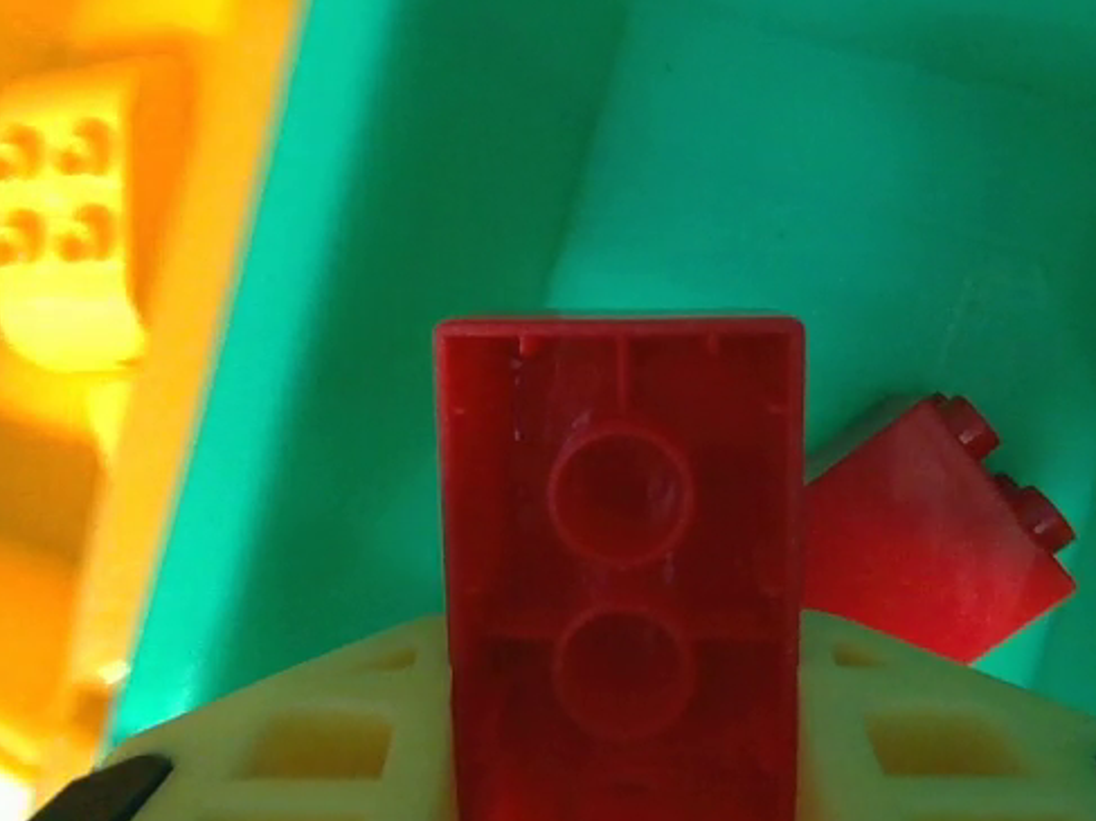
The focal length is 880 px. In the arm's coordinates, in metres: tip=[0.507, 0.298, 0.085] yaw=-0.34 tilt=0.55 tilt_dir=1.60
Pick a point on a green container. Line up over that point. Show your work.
Green container: at (838, 55)
Going straight down, the gripper lands at: (628, 659)
Error right in the image ≈ 0.025 m
Error up in the image ≈ 0.084 m
Image right, in the arm's axes = (cos(yaw), sin(yaw)) = (cos(-0.34), sin(-0.34)) = (0.943, -0.333)
Image up, in the arm's axes = (-sin(yaw), cos(yaw)) = (0.333, 0.943)
Move = error right * image right + error up * image up = 0.025 * (0.943, -0.333) + 0.084 * (0.333, 0.943) = (0.052, 0.071) m
New position = tip + move = (0.507, 0.298) + (0.052, 0.071) = (0.559, 0.369) m
Distance to move = sqrt(0.052^2 + 0.071^2) = 0.088 m
Lined up to begin with (within 0.02 m)? 0.088 >= 0.02, so no
